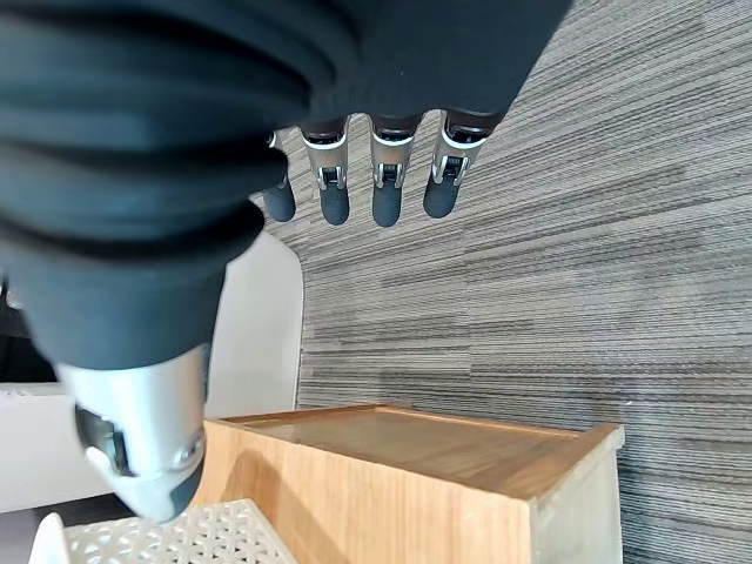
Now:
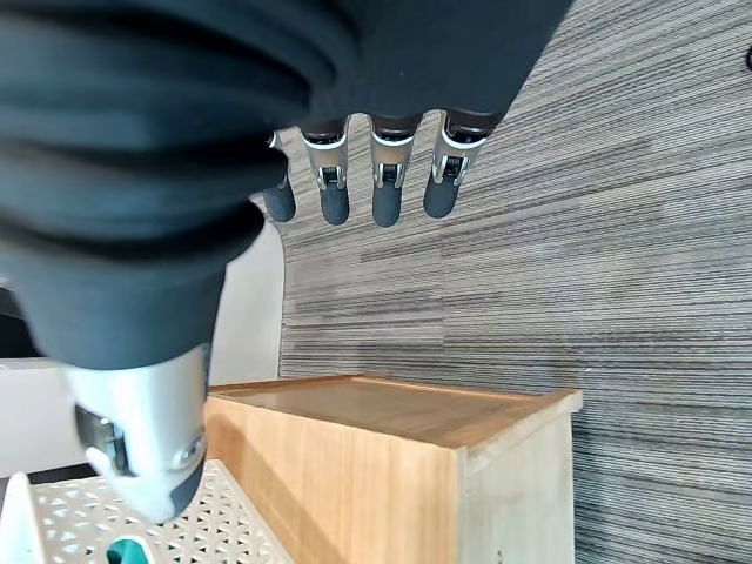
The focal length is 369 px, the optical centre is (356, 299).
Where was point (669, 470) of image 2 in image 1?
[721, 512]
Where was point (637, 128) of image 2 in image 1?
[669, 155]
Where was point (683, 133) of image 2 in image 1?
[717, 160]
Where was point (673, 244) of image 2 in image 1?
[715, 272]
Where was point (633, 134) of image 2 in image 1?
[665, 161]
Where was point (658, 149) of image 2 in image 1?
[692, 176]
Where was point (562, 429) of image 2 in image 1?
[610, 469]
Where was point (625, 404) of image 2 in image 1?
[671, 440]
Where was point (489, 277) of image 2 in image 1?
[518, 304]
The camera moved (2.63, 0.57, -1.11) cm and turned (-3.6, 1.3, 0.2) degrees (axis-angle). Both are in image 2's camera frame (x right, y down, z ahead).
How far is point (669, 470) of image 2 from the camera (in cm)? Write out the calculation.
Same point in image 1: (721, 512)
Lens distortion: too large to triangulate
Depth by eye ≈ 43.8 cm
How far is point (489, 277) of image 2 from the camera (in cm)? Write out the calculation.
Same point in image 1: (518, 304)
Lens distortion: small
Corrected for the turn = (518, 304) rotated by (3.6, -1.3, -0.2) degrees = (508, 280)
Parallax in x = 508 - 489 = 19 px
Pixels from centre = 508 - 356 = 152 px
Depth = (focal length × move right - pixels from centre × move ahead) / parallax = (369 × 2.63 - 152 × (-1.11)) / 19 = (970.47 - (-168.72)) / 19 = 1139.19 / 19 = 60.0 cm
